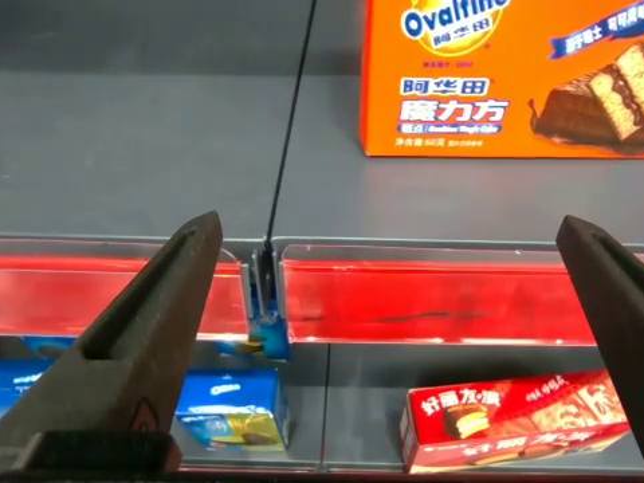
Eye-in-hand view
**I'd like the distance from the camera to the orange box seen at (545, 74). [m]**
Depth: 0.190 m.

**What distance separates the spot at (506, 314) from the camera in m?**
Maybe 0.202 m.

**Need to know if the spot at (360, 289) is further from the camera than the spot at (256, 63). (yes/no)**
no

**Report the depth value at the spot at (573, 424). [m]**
0.435 m from the camera.

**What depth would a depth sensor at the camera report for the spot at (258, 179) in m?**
I'd estimate 0.228 m.

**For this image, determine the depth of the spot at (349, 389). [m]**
Approximately 0.576 m.

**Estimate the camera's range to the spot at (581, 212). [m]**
Its depth is about 0.202 m.

